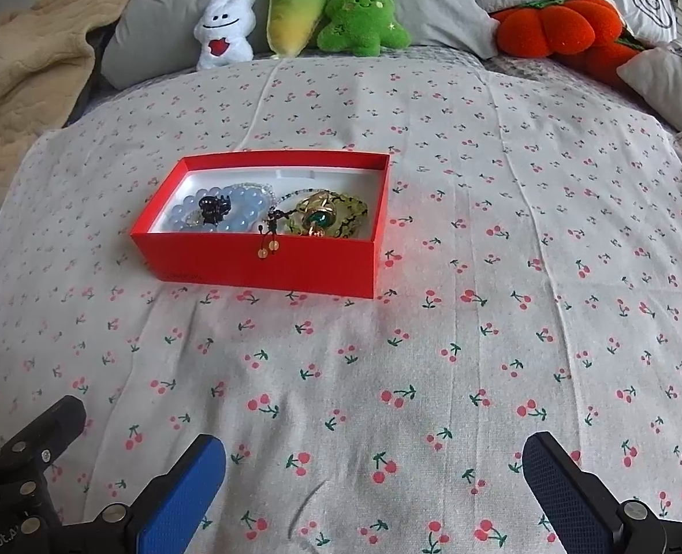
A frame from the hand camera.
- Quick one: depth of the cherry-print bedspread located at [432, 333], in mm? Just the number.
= 212
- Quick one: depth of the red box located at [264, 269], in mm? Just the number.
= 237
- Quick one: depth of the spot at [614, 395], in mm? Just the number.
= 170
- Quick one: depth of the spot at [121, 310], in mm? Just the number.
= 244
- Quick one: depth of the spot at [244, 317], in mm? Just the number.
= 236
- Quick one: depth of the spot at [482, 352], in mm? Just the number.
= 201
